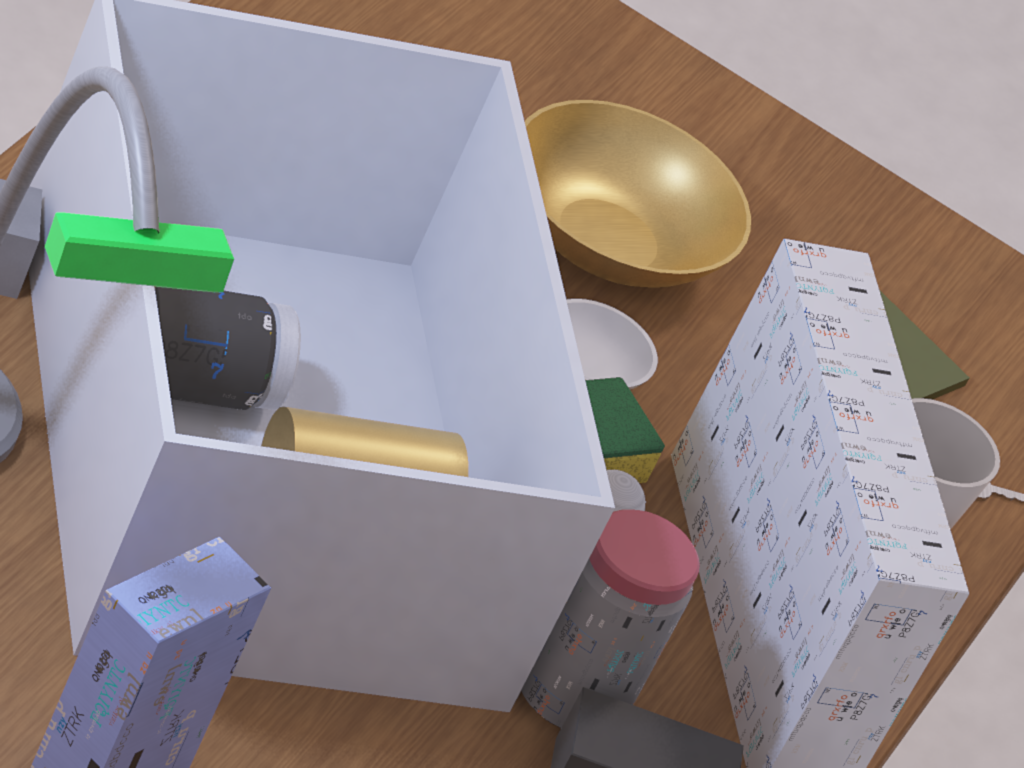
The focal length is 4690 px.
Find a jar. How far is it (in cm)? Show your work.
Position in the image: (228, 348)
Endpoints: (222, 406), (229, 291)
Apparent size = sqrt((229 - 222)^2 + (406 - 291)^2) = 115 px
True size: about 6.8 cm
Depth = focal length * true size / apparent size = 4690 * 6.8 / 115 = 277.3 cm
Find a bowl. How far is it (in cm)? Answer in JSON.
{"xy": [634, 194], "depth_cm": 307.2}
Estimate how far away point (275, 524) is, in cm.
254.8
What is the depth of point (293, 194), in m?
2.887
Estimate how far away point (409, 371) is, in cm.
286.9
